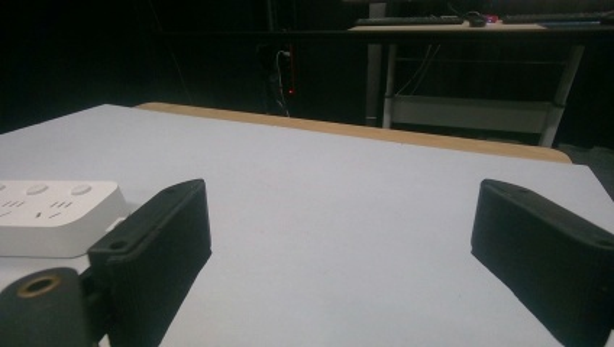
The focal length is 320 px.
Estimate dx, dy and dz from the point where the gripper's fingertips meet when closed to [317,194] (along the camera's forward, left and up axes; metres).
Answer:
(0.204, -0.003, -0.015)

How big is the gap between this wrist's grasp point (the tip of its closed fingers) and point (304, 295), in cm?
12.0

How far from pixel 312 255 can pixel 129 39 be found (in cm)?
149.0

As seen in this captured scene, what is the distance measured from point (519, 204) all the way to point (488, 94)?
2.22 metres

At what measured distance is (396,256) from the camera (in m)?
0.23

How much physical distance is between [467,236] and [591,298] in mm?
203

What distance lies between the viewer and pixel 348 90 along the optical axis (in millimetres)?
2126

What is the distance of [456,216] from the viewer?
0.909 ft

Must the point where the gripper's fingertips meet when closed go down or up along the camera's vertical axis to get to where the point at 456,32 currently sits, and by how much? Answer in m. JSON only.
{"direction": "up", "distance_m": 0.456}

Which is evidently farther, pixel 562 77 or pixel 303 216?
pixel 562 77

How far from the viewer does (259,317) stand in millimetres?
193

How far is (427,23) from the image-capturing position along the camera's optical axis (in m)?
1.33

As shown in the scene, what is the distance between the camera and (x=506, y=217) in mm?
86

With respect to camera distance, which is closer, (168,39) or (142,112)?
(142,112)

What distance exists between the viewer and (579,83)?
189.1 cm

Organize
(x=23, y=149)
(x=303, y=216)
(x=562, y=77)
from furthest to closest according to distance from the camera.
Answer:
(x=562, y=77) → (x=23, y=149) → (x=303, y=216)

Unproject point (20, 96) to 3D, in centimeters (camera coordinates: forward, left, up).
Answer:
(98.6, 90.0, 24.4)

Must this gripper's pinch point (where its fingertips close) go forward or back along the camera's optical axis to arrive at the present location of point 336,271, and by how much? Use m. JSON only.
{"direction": "forward", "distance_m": 0.112}

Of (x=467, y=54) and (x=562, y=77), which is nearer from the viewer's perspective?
(x=562, y=77)

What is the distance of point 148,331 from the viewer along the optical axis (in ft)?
0.20

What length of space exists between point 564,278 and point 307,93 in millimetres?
2286

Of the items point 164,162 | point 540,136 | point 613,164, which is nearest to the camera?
point 164,162

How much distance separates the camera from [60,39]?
1.08 metres

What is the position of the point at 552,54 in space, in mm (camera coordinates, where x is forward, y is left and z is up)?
(1733, -1365, 662)

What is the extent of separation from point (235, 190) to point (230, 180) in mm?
24

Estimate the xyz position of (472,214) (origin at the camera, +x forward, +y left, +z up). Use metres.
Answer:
(0.279, -0.148, -0.037)

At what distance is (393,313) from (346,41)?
1.10 m
